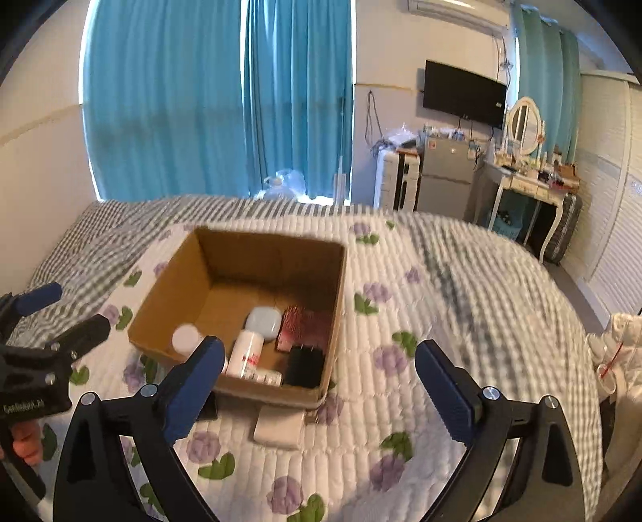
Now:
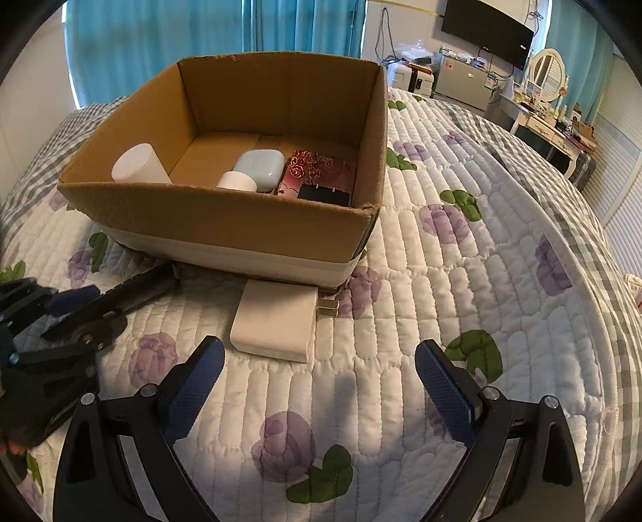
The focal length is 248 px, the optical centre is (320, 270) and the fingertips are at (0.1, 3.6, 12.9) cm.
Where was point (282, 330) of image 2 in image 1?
[283, 433]
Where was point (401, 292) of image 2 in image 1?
[356, 409]
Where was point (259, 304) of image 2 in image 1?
[269, 418]
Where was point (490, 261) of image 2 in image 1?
[415, 389]
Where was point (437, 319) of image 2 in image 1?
[377, 425]
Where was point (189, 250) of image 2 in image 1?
[227, 390]
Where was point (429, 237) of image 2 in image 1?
[377, 372]
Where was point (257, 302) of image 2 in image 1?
[268, 417]
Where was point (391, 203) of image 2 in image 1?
[355, 347]
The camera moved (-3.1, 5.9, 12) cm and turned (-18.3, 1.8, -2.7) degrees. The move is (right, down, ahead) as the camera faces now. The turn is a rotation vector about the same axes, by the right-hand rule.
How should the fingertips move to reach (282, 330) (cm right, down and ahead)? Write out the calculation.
Match in image 1: (283, 433)
Lens distortion: too large to triangulate
Depth ~ 15.0 cm
Right of the camera = (x - centre x) * depth / focal length = (282 - 320) * 15.0 / 248 = -2.3 cm
Down from the camera = (y - centre y) * depth / focal length = (330 - 270) * 15.0 / 248 = 3.6 cm
Offset = (right, down, depth) - fingertips = (-2.3, 3.6, 15.0) - (0.1, 3.6, 12.9) = (-2.4, 0.0, 2.1) cm
Is that point where the fingertips would close? no
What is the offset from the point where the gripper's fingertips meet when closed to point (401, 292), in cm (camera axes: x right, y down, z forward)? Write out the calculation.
Match in image 1: (356, 409)
Lens distortion: significant, but it mostly cancels in the depth
Without the rotation = (356, 409) rotated by (18.3, -1.8, 2.7) degrees = (340, 319)
Parallax in x = 340 - 401 = -61 px
Pixels from centre = 340 - 320 = 20 px
Depth = (focal length * move right - pixels from centre * move ahead) / parallax = (248 * (-3.1) - 20 * 12) / (-61) = (-768.8 - 240) / (-61) = -1008.8 / (-61) = 16.5 cm
Right of the camera ~ 5.7 cm
Down from the camera ~ 1.5 cm
Offset = (right, down, depth) - fingertips = (5.7, 1.5, 16.5) - (0.1, 3.6, 12.9) = (5.6, -2.1, 3.6) cm
Is that point where the fingertips would close? no
